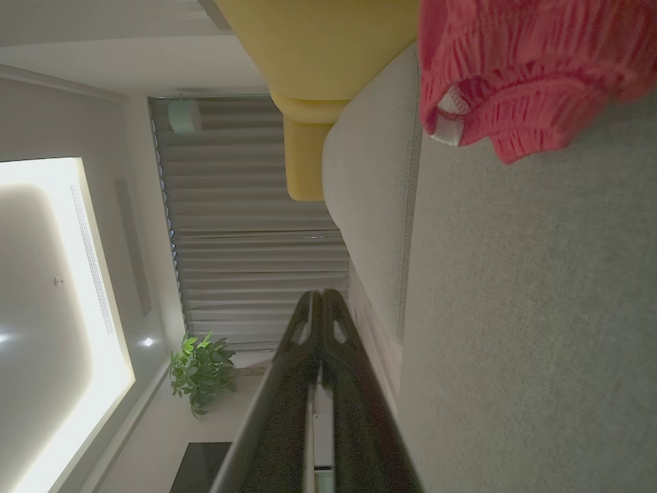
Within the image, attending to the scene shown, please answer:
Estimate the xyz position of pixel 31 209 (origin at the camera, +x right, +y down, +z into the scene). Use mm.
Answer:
(-1975, -248, 2161)

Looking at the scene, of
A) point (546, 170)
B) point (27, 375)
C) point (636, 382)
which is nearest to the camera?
point (636, 382)

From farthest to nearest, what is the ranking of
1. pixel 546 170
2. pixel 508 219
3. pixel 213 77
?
1. pixel 213 77
2. pixel 508 219
3. pixel 546 170

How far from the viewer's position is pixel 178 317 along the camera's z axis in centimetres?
396.5

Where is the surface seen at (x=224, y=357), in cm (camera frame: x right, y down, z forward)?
(-108.4, 115.3, 338.7)

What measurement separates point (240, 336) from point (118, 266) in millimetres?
1627

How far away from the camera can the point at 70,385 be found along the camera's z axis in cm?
239.4

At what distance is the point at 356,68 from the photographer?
85.1cm

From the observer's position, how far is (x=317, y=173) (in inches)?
112.97

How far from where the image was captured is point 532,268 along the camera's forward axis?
0.18m

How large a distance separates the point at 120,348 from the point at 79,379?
0.51 m

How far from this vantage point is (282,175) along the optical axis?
3.63 m

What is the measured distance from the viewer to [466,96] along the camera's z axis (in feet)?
0.60

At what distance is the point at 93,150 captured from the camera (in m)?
2.88

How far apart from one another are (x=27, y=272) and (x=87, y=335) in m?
0.78

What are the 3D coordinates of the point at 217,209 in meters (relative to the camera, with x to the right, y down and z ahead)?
(-1.203, -0.403, 3.676)

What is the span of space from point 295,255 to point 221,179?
1.14 meters

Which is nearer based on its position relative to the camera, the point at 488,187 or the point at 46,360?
the point at 488,187

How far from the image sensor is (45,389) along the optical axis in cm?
217.3

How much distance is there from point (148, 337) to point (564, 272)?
14.029 feet

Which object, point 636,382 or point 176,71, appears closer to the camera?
point 636,382

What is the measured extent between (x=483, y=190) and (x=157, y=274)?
4125mm

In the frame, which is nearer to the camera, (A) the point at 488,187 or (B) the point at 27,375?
(A) the point at 488,187
